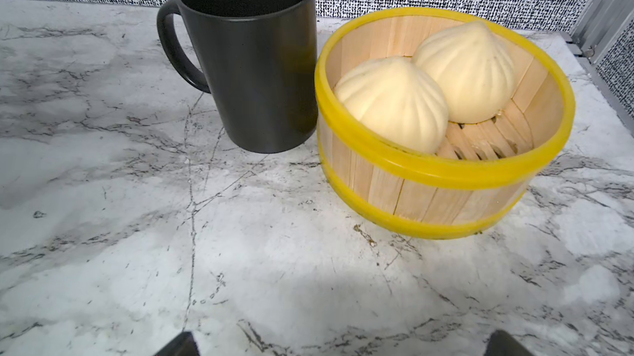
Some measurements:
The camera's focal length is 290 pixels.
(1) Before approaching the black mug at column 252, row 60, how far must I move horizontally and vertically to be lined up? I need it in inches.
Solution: Pointing the fingers straight at the black mug at column 252, row 60 calls for a shift of 2.1 inches to the left and 2.9 inches up.
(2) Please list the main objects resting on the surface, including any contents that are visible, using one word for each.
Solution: Mug, basket, buns
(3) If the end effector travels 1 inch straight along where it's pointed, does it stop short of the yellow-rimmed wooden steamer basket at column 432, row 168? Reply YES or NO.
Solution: YES
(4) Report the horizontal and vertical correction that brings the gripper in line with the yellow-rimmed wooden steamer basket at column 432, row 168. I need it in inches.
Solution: The in-plane displacement between the gripper axis and the yellow-rimmed wooden steamer basket at column 432, row 168 amounts to 1.7 inches to the right and 1.2 inches up.
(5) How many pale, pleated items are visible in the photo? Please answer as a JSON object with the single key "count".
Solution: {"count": 2}
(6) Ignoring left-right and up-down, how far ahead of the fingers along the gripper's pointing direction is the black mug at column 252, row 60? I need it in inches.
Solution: Along where the gripper points, the separation between its tips and the black mug at column 252, row 60 is 4.8 inches.
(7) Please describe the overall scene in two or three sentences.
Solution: A black mug stands beside a round wooden basket with yellow rims on a white and grey marble-patterned surface. The basket holds pale, pleated buns on a slatted base. A black-and-white woven-looking material is visible along the top edge of the view.
